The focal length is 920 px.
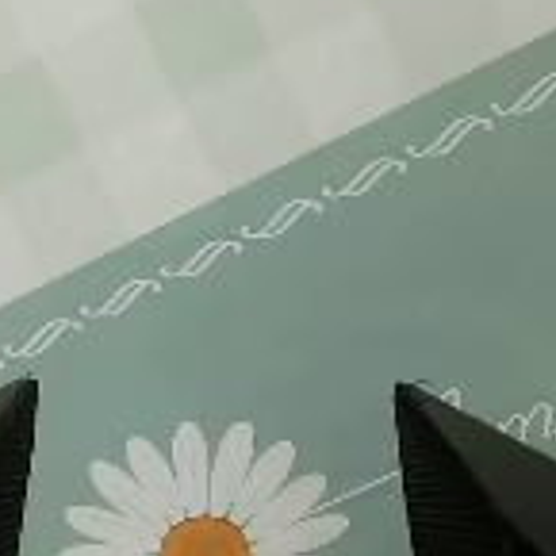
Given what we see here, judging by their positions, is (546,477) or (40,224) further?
(40,224)

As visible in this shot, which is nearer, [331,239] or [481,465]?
[481,465]

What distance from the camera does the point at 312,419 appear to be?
0.369 metres

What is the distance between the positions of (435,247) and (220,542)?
148 mm

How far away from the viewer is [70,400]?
0.362 meters

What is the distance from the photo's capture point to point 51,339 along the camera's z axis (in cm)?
35.7

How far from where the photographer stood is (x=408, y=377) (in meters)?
0.368

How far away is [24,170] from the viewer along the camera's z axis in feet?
1.128

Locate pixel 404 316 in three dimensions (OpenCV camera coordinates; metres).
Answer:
(0.049, 0.015, 0.363)

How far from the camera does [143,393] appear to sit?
36.3 centimetres

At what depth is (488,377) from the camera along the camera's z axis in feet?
1.214

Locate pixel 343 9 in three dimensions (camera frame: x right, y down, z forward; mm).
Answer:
(24, -99, 339)

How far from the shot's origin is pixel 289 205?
352 millimetres

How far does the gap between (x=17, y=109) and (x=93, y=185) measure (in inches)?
1.58

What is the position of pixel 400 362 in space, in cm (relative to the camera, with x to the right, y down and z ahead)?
(4.8, 3.3, 36.7)

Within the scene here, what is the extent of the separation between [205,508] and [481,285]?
14.2cm

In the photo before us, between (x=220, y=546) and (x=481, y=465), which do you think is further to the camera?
(x=220, y=546)

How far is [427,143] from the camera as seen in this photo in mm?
350

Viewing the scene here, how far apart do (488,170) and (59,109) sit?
0.163 metres

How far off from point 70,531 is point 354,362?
0.442 feet

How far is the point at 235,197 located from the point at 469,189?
0.089 metres
